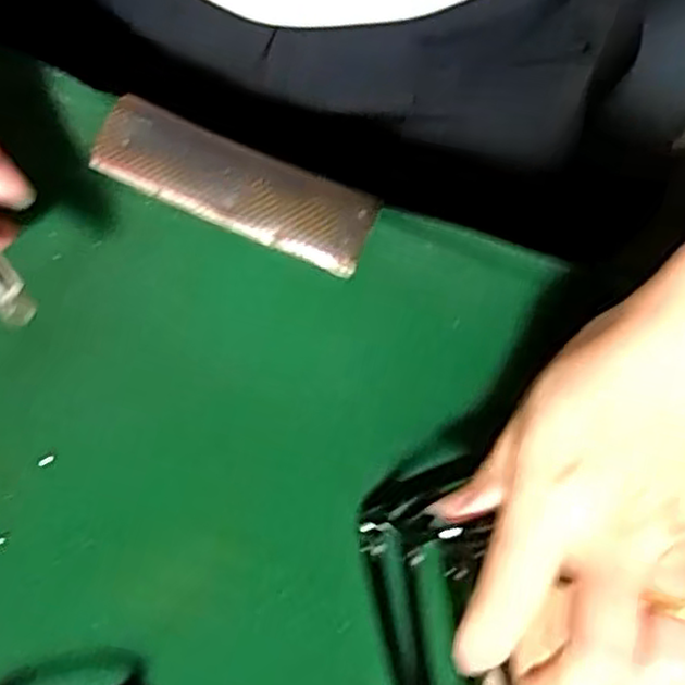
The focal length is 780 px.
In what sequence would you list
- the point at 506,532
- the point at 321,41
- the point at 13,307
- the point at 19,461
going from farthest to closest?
the point at 321,41
the point at 19,461
the point at 506,532
the point at 13,307

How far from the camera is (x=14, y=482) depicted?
29.8 centimetres

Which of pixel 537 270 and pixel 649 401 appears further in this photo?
pixel 537 270

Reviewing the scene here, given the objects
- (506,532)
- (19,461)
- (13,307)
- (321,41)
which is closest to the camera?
(13,307)

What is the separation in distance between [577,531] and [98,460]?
0.562 feet

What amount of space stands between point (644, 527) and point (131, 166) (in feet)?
0.73

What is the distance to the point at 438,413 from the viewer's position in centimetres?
31.8

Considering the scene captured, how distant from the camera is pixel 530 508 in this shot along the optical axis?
0.25m

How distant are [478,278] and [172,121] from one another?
0.467 ft

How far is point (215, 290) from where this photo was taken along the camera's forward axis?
313 mm

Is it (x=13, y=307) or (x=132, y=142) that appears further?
(x=132, y=142)

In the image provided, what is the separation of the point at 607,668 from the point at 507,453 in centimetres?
6.3

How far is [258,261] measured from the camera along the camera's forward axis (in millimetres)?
316

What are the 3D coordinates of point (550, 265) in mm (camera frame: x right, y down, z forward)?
(82, -32, 323)

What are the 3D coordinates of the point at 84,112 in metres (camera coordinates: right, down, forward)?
(-0.109, -0.097, 0.311)

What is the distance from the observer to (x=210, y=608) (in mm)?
301

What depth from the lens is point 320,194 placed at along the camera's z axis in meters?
0.32

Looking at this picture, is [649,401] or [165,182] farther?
[165,182]

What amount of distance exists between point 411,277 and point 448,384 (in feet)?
0.15

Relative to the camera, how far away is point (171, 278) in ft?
1.02

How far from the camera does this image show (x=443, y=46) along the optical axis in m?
0.40

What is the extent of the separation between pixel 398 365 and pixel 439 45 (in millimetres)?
182

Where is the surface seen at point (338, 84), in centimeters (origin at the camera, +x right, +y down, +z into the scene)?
(-0.2, -13.4, 39.3)
